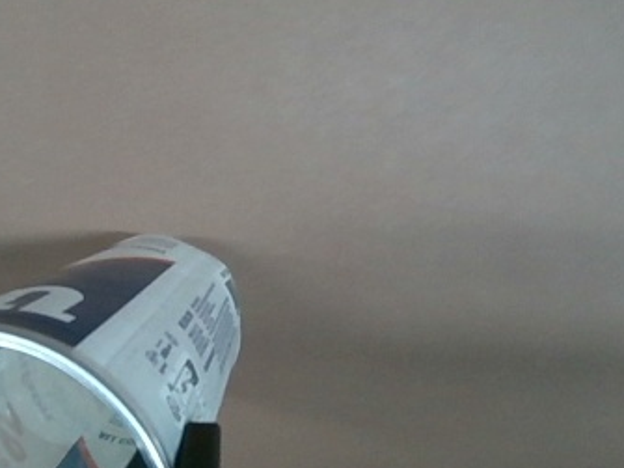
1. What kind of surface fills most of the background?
A plain, brownish-grey surface
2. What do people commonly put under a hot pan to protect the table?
A trivet
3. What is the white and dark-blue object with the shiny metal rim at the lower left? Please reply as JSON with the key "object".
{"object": "cylindrical container"}
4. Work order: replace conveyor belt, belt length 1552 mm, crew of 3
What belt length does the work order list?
The work order lists a belt length of 1552 mm.
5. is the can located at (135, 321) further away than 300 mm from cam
No.
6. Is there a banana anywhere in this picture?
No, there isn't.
